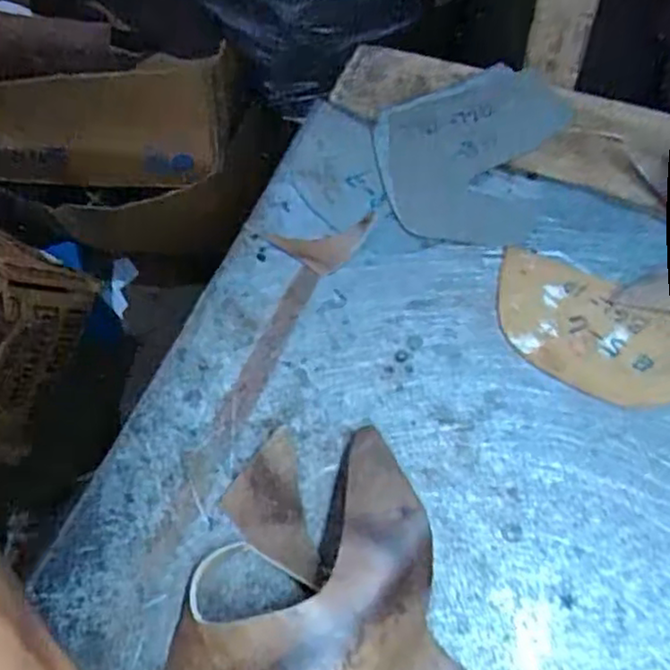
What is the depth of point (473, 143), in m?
0.452
